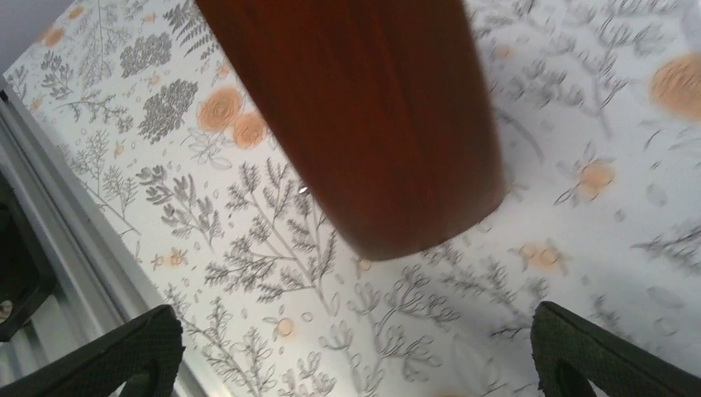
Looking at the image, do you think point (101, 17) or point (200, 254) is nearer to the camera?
point (200, 254)

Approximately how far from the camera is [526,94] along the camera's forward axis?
0.645 feet

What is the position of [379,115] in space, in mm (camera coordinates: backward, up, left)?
(-116, 28, -9)

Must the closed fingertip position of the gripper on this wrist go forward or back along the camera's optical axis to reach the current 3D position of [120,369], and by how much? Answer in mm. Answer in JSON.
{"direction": "back", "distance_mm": 23}

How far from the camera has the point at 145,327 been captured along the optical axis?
0.081 metres

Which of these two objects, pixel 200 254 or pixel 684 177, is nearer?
pixel 684 177

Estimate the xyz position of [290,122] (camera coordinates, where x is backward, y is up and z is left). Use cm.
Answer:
(-11.7, 2.6, 2.0)

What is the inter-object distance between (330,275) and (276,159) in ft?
0.295

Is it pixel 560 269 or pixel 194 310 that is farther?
pixel 194 310

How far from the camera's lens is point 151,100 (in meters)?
0.310

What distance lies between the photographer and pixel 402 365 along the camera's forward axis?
0.165 metres

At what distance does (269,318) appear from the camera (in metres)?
0.196

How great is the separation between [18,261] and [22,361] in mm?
71

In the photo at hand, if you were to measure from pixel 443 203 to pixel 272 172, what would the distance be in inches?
4.88

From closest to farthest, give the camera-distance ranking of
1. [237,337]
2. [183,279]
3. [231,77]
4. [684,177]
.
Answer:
[684,177]
[237,337]
[183,279]
[231,77]

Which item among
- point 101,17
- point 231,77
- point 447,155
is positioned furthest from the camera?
point 101,17

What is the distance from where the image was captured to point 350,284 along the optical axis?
0.188 meters

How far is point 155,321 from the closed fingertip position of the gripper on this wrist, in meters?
0.051

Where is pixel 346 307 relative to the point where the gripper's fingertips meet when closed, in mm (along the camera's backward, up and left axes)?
(-89, -21, 5)

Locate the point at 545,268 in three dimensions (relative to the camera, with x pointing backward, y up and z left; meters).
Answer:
(-0.161, -0.030, -0.088)

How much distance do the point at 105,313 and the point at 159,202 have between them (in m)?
0.081

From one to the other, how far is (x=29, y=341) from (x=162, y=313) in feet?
0.811

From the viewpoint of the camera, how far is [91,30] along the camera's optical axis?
0.398m

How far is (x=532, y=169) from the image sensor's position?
7.09 inches

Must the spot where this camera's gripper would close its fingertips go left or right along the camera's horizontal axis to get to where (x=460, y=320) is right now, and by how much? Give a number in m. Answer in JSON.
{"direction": "right", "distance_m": 0.048}

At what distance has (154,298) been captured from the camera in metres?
0.226

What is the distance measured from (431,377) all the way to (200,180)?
0.196m
